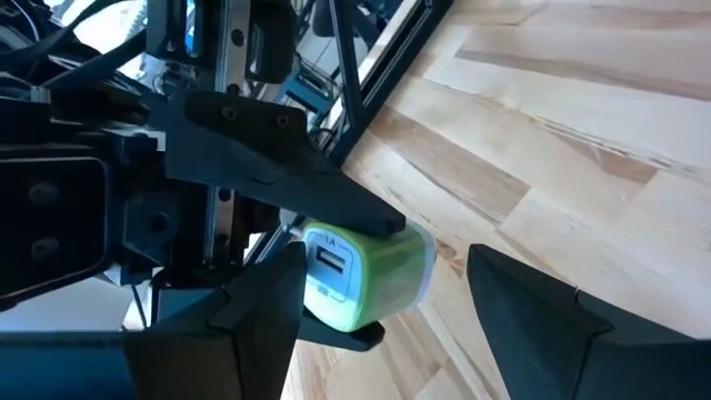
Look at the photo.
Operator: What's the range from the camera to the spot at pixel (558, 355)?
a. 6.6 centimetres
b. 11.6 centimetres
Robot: a
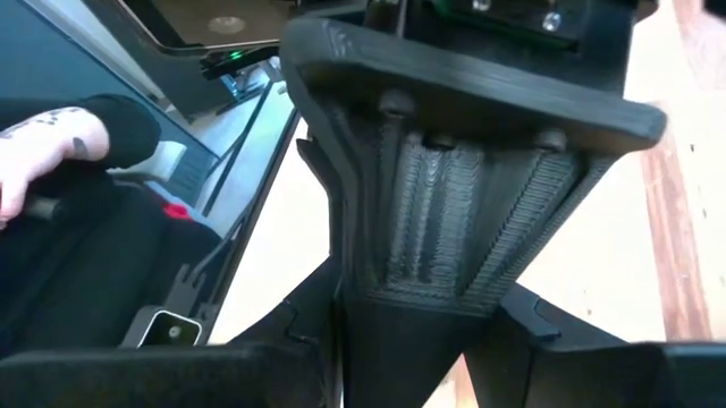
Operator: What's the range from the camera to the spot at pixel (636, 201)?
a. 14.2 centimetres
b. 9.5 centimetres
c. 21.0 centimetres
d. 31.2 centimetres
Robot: c
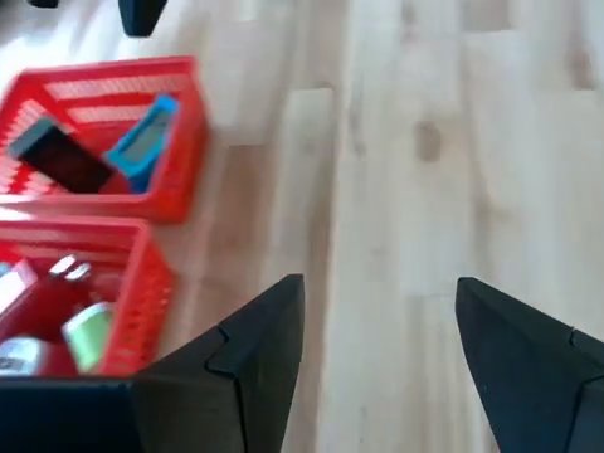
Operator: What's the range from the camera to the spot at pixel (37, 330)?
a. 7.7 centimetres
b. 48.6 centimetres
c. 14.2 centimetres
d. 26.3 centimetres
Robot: d
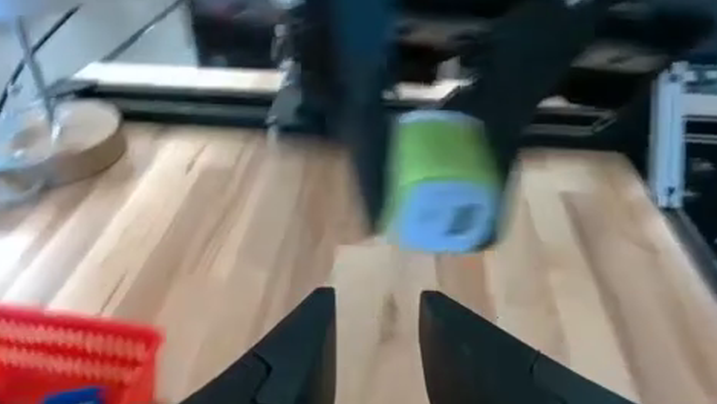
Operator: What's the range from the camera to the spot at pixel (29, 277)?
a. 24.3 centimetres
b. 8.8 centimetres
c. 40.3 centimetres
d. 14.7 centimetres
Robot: c
